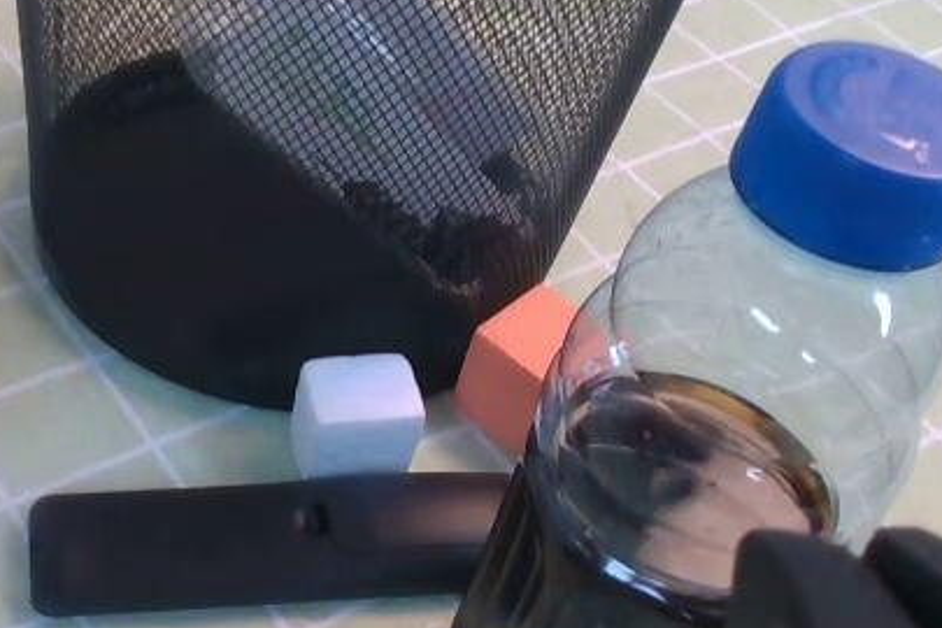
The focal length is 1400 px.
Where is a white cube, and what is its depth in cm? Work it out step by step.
Pixel: (357, 410)
Edge pixels: (290, 419), (425, 410)
Apparent size = sqrt((425 - 290)^2 + (419 - 410)^2) = 135 px
Actual size ≈ 4.0 cm
Depth = focal length * actual size / apparent size = 1400 * 4.0 / 135 = 41.5 cm
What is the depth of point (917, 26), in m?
0.661
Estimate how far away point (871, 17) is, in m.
0.661
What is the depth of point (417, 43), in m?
0.349
